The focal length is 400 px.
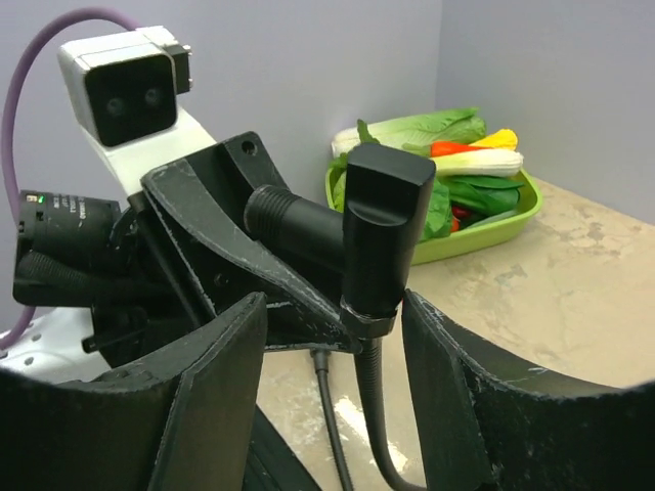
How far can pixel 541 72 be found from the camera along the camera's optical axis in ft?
2.372

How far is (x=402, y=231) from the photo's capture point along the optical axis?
11.6cm

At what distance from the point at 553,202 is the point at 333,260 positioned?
774 mm

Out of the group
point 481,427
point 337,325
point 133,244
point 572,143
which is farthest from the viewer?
point 572,143

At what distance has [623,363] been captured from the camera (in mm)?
544

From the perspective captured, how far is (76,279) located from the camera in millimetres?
239

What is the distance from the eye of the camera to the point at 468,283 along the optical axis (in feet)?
2.197

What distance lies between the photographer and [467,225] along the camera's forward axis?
698 millimetres

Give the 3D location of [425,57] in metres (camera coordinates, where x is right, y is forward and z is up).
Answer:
(0.188, 0.841, 0.408)

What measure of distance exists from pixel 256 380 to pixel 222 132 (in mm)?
570

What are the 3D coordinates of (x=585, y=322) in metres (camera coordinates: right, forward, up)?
(0.372, 0.593, -0.106)

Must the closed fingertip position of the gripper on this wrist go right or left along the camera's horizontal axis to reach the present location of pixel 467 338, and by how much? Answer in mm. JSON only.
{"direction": "right", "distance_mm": 33}

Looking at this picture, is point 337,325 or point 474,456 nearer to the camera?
point 474,456

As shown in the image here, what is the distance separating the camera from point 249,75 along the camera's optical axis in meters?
0.610

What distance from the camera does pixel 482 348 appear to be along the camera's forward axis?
92 millimetres

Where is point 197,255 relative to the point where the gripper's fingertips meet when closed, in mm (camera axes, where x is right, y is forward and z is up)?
(-66, 45, 16)

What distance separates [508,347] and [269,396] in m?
0.352

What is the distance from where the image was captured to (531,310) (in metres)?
0.620

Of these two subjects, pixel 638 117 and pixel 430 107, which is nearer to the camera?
pixel 638 117

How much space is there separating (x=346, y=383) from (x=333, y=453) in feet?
0.318

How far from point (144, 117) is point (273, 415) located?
464mm

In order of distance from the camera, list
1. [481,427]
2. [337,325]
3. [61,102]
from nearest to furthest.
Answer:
[481,427], [337,325], [61,102]

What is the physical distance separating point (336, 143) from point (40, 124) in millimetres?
462

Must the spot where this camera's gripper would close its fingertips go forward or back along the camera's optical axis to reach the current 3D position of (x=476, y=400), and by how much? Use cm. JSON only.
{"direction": "back", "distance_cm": 8.0}

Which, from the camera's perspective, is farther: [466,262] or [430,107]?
[430,107]

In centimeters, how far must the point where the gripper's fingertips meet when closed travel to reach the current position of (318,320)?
2.5

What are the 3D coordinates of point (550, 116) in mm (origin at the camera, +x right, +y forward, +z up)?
(405, 753, 256)
